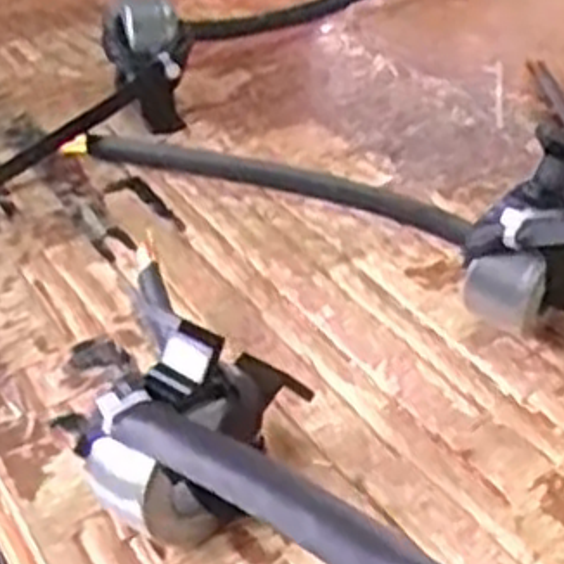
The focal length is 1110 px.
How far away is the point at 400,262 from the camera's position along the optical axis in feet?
1.99

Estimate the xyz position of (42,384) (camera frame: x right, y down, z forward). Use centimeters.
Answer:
(-11.7, 5.1, 54.8)

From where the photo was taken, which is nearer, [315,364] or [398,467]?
[398,467]

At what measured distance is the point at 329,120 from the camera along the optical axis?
2.495 ft

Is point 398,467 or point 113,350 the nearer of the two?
point 398,467

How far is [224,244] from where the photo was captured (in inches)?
25.04

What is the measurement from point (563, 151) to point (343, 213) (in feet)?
0.60

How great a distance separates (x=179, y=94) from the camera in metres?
0.79

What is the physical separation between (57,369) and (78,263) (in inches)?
3.86

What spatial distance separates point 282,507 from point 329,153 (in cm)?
42.1

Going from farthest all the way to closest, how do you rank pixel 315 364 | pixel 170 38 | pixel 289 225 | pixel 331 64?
pixel 331 64
pixel 170 38
pixel 289 225
pixel 315 364

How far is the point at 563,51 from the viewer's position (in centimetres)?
82.0

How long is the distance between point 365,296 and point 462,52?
0.32 metres

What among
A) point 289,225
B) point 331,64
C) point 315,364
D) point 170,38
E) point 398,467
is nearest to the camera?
point 398,467

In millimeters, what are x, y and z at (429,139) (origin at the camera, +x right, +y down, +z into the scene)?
(95, -90, 718)

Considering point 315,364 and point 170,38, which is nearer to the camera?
point 315,364

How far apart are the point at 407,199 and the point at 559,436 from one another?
0.22m

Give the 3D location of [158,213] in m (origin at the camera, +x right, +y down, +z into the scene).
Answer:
(-0.073, -0.040, 0.675)

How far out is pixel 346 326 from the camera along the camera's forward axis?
56.7cm

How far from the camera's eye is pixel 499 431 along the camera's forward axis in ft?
1.58

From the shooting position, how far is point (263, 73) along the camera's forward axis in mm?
846

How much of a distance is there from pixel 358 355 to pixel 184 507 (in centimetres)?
14.4

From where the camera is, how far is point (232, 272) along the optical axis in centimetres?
61.2
